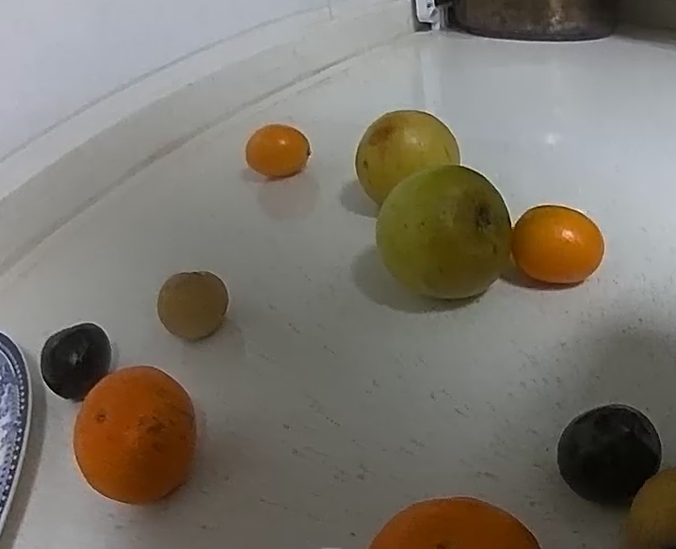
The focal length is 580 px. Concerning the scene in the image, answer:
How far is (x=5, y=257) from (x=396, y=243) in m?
0.287

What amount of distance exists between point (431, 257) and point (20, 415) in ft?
0.546

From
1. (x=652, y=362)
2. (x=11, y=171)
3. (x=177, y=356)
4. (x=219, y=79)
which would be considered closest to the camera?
(x=652, y=362)

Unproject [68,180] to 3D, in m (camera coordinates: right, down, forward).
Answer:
(-0.192, -0.075, 0.378)

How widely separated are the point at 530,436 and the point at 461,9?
57.7 centimetres

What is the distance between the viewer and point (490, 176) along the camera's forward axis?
0.991ft

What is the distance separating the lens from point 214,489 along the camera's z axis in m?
0.167

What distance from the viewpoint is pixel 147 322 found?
0.251 metres

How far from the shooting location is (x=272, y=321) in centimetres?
23.0

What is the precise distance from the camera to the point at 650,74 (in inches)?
17.75

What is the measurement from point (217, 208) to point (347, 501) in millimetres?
216

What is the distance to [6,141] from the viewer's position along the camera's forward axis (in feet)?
1.134

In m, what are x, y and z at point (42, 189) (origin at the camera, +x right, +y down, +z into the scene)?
(-0.205, -0.069, 0.364)

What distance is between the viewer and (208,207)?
335mm

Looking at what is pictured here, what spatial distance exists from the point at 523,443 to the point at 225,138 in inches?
13.76

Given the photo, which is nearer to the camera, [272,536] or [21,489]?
[272,536]

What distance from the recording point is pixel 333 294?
9.34 inches

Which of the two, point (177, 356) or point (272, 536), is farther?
point (177, 356)

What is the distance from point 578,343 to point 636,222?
0.096 meters

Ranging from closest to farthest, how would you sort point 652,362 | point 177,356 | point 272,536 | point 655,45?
1. point 272,536
2. point 652,362
3. point 177,356
4. point 655,45

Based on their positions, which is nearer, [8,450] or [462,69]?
[8,450]

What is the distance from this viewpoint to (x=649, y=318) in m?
0.191

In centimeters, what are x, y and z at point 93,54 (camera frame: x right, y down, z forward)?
(-18.4, -17.0, 38.2)
